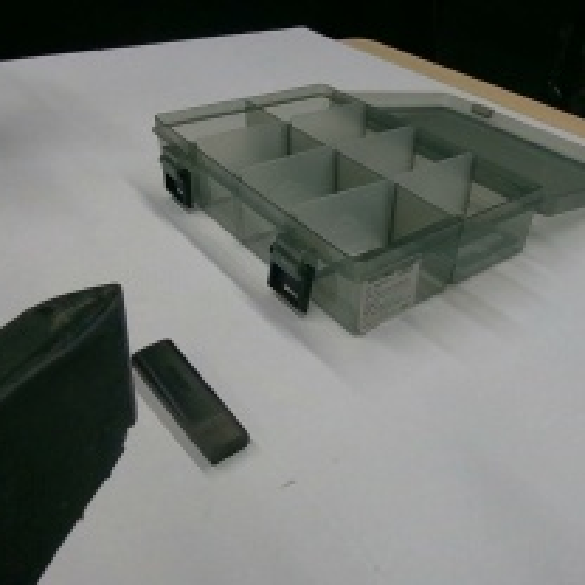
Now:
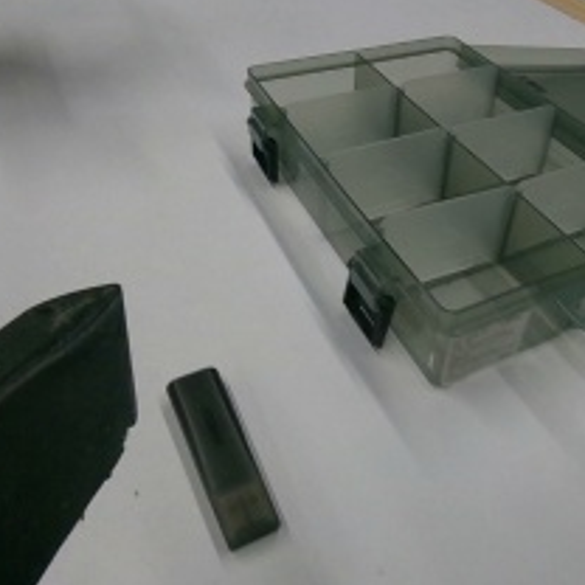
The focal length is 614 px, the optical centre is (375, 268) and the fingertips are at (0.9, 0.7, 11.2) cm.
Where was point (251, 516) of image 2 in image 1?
[225, 435]
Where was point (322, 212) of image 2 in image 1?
[237, 224]
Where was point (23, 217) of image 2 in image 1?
out of view
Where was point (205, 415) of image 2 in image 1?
[169, 371]
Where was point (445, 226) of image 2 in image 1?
[343, 211]
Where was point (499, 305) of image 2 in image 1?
[397, 254]
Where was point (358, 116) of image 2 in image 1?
[255, 146]
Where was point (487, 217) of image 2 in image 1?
[376, 204]
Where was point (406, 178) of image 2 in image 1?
[305, 182]
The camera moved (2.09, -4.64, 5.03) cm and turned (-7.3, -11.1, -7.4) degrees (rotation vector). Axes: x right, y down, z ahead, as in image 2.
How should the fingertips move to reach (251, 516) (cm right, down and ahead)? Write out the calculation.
In image 1: (225, 435)
Lens distortion: small
Without the rotation = (225, 435) rotated by (7.3, 11.1, 7.4) degrees = (335, 338)
Shift in y = 338 - 516 = -178 px
Pixels from centre = 338 - 268 = 70 px
Depth = (focal length · move down - pixels from centre · move ahead) / shift = (614 · (-4.64) - 70 · 5.03) / (-178) = (-2848.96 - 352.1) / (-178) = -3201.06 / (-178) = 18.0 cm
Right of the camera = (x - centre x) · depth / focal length = (251 - 375) · 18.0 / 614 = -3.6 cm
Down from the camera = (y - centre y) · depth / focal length = (516 - 268) · 18.0 / 614 = 7.3 cm
From the fingertips = (right, down, depth) - fingertips = (-3.6, 7.3, 18.0) - (0.9, 0.7, 11.2) = (-4.5, 6.6, 6.8) cm
Between the fingers? no
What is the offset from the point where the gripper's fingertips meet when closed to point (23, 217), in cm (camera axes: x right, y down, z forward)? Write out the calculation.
In image 1: out of view, so can't triangulate
Estimated depth ≈ 28.2 cm
Right of the camera = (x - centre x) · depth / focal length = (23 - 375) · 28.2 / 614 = -16.2 cm
Down from the camera = (y - centre y) · depth / focal length = (217 - 268) · 28.2 / 614 = -2.3 cm
From the fingertips = (right, down, depth) - fingertips = (-16.2, -2.3, 28.2) - (0.9, 0.7, 11.2) = (-17.1, -3.0, 17.0) cm
Between the fingers? no
